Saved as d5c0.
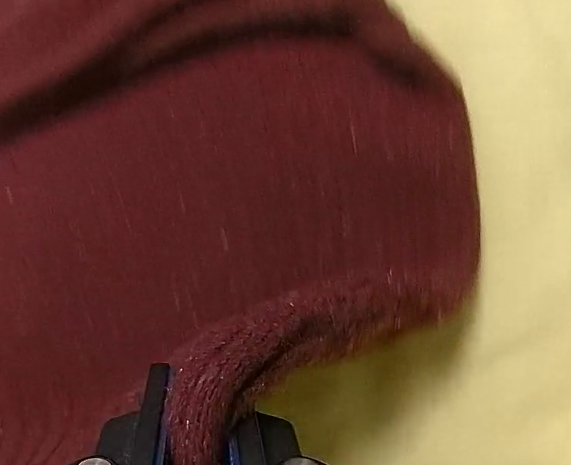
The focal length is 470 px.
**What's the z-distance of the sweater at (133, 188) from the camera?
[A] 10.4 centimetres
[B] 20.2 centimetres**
[B] 20.2 centimetres

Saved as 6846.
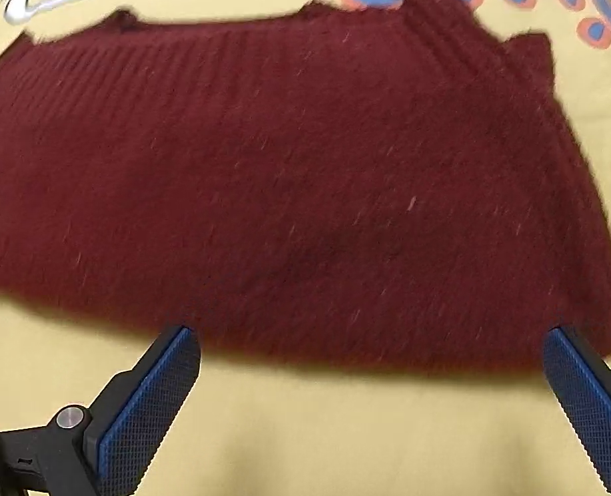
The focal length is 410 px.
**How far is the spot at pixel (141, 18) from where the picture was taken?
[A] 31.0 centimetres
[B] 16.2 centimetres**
[A] 31.0 centimetres

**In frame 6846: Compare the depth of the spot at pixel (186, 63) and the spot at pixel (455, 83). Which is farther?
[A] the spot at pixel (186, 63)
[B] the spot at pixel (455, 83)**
[A] the spot at pixel (186, 63)

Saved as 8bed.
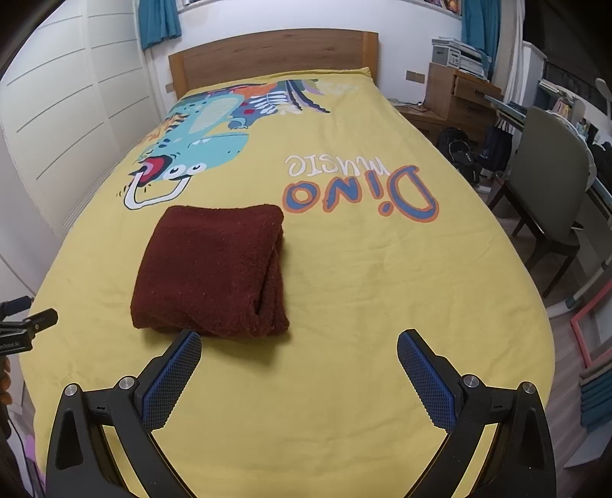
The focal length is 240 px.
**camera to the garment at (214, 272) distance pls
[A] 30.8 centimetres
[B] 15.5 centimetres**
[A] 30.8 centimetres

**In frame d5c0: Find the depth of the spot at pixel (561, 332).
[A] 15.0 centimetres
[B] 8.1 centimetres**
[A] 15.0 centimetres

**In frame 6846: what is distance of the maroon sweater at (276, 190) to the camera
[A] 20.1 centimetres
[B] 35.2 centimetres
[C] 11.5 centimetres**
[A] 20.1 centimetres

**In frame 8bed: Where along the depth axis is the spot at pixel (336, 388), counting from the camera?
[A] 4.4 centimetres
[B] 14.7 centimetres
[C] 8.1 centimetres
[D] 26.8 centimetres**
[D] 26.8 centimetres

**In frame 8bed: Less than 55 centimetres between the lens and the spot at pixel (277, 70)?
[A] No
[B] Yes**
[A] No

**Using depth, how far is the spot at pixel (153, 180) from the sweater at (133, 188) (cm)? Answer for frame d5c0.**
1.0 centimetres.

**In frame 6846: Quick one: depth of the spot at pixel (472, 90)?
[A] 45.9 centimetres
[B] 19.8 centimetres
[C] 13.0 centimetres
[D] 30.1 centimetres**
[B] 19.8 centimetres

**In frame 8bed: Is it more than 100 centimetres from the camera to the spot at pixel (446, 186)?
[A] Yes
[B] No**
[B] No

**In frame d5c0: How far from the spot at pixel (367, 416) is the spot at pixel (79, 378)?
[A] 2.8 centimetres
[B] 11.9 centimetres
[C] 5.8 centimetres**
[B] 11.9 centimetres

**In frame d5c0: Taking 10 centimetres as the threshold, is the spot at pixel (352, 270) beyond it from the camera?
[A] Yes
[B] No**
[A] Yes

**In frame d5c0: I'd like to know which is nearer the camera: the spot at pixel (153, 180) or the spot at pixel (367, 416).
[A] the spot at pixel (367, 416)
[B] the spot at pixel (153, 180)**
[A] the spot at pixel (367, 416)

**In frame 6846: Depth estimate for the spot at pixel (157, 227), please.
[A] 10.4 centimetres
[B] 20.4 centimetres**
[B] 20.4 centimetres

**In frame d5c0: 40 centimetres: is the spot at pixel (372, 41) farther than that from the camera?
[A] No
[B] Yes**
[A] No

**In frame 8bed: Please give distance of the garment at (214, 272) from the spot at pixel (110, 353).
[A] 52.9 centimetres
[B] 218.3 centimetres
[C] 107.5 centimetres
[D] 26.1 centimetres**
[D] 26.1 centimetres

